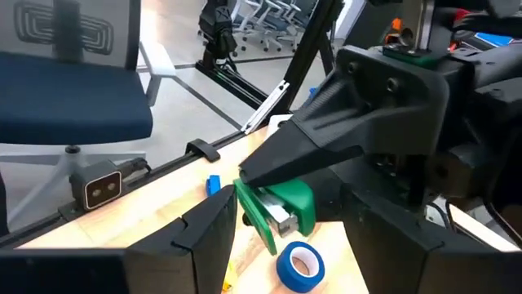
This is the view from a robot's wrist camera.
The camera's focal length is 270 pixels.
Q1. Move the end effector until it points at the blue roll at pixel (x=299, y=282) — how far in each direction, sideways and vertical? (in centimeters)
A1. Right: 3.6 cm and down: 21.4 cm.

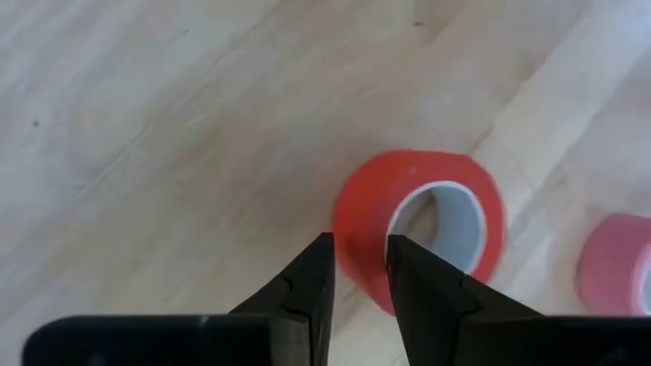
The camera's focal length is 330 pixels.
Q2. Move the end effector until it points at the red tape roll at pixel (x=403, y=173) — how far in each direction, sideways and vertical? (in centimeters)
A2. Right: 1.5 cm and up: 2.2 cm.

